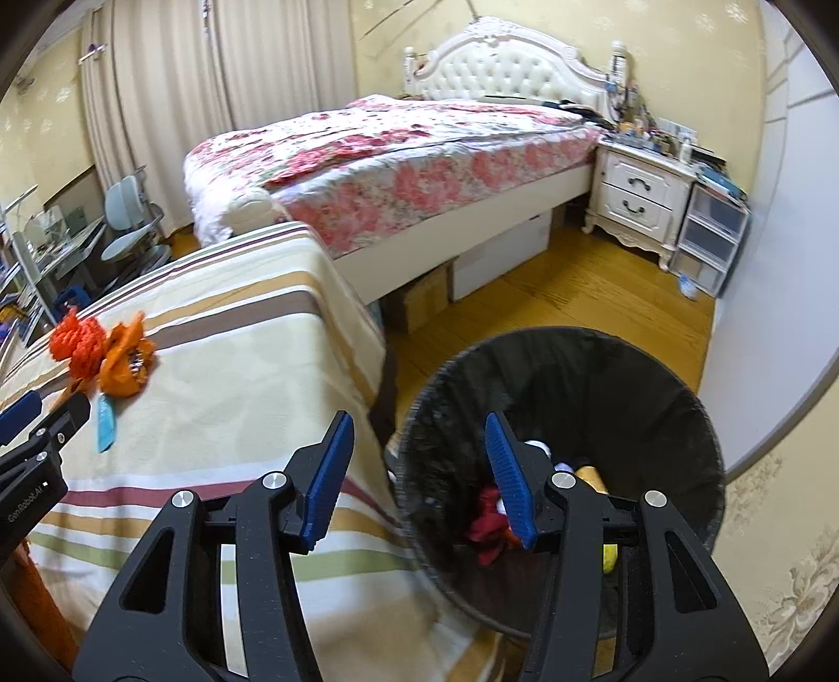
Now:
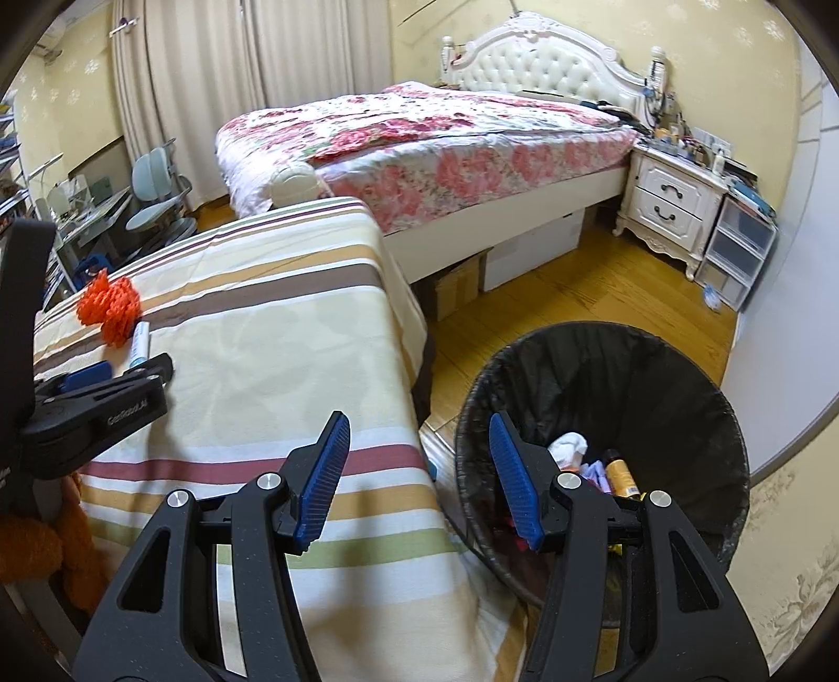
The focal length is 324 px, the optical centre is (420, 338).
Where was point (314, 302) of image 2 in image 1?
[252, 333]
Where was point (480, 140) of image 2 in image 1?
[437, 150]
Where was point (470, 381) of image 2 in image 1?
hidden
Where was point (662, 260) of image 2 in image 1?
[634, 254]
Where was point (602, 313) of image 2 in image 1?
[574, 313]
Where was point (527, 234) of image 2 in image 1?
[494, 240]
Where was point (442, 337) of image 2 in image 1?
[414, 350]
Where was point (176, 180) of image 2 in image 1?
[149, 207]
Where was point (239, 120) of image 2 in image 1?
[206, 145]
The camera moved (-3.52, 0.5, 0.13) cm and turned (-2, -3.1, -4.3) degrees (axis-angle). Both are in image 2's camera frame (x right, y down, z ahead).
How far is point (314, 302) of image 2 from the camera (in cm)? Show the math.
Same point in image 1: (252, 333)
Lens distortion: too large to triangulate
Depth ≈ 21.7 cm
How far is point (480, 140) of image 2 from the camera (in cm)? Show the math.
Same point in image 1: (437, 150)
Lens distortion: too large to triangulate
Depth ≈ 72.4 cm
